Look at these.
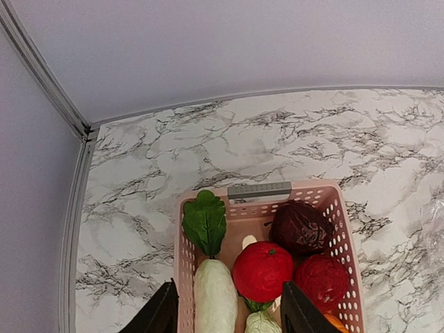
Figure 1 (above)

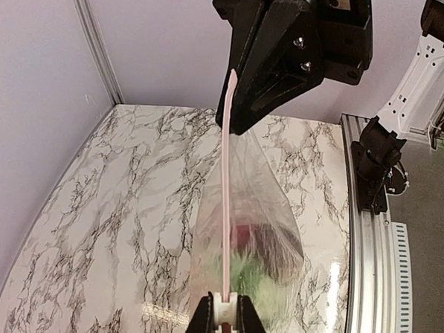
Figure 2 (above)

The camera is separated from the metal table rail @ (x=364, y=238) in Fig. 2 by 417 millimeters.
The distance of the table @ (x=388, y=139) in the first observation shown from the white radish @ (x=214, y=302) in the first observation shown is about 444 millimeters.
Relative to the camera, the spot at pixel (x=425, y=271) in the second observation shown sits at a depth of 349 millimeters.
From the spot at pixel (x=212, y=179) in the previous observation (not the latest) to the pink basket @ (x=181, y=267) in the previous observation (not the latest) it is 173 millimeters.
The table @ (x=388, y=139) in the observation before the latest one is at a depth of 403 millimeters.
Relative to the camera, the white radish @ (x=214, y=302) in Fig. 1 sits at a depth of 249 millimeters.
